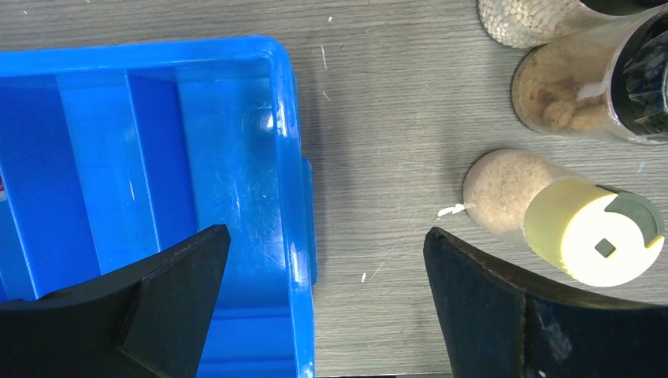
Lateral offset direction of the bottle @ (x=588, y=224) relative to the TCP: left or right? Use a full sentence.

To grasp the bottle @ (x=588, y=224), the jaws have to slide right.

